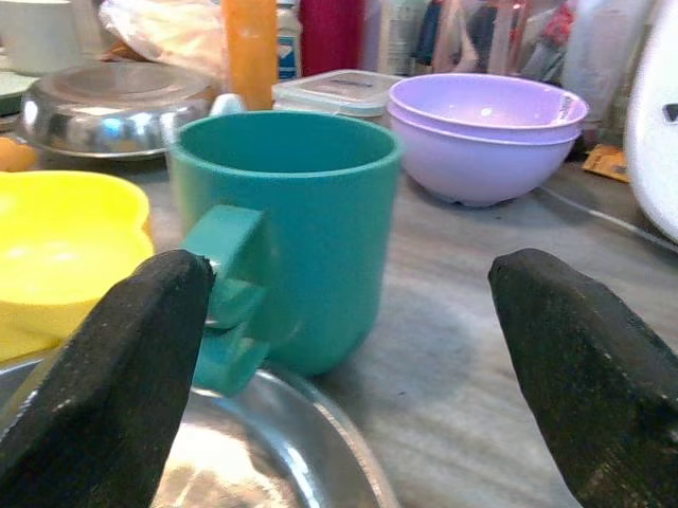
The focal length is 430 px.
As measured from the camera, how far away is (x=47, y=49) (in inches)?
21.65

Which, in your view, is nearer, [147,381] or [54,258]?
[147,381]

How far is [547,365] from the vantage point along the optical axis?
3.00 inches

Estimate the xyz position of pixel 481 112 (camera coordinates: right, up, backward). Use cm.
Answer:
(11.9, 11.5, -36.5)

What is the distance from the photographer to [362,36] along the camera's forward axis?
0.58 meters

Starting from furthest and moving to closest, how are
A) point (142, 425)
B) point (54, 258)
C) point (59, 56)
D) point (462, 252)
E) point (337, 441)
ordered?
1. point (59, 56)
2. point (462, 252)
3. point (54, 258)
4. point (337, 441)
5. point (142, 425)

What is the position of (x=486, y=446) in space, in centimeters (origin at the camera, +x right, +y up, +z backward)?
(5.2, -7.1, -15.3)

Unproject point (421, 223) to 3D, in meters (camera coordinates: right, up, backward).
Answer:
(0.056, 0.017, -0.303)

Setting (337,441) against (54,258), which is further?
(54,258)

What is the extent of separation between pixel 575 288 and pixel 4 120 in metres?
0.57

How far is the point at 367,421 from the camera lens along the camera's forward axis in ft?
0.52

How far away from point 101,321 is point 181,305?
1.7cm

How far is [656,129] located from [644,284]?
0.10 m

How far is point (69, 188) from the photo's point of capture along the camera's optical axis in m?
0.22

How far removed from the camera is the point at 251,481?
0.441 ft

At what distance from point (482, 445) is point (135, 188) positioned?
18.9cm

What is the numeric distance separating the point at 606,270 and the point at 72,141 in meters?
0.40

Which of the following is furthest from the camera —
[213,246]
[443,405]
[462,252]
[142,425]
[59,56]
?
[59,56]

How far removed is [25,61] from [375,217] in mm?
630

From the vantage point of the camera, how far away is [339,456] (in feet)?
0.45

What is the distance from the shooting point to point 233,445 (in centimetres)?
14.3

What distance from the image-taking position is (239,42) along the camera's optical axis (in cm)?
40.0

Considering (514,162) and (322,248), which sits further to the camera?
(514,162)
